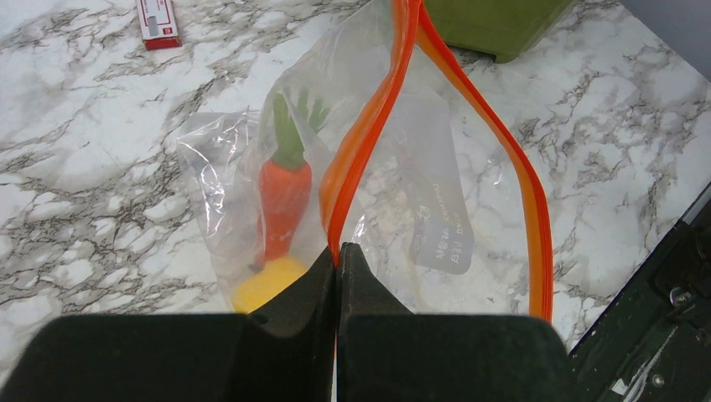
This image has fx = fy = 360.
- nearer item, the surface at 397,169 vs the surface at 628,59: the surface at 397,169
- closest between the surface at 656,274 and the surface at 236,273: the surface at 236,273
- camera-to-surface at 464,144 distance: 436 mm
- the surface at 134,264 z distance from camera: 333 mm
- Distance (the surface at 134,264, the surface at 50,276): 68 mm
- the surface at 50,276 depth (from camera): 318 mm
